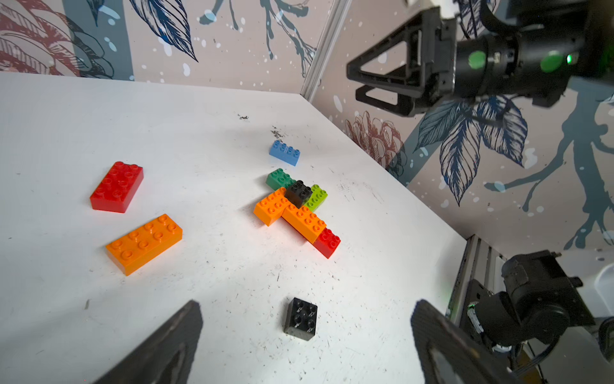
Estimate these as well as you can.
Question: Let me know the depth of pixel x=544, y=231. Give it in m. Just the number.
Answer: 0.516

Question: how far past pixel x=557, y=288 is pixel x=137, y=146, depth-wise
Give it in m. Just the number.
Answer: 0.075

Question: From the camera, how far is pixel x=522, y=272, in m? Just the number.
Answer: 0.310

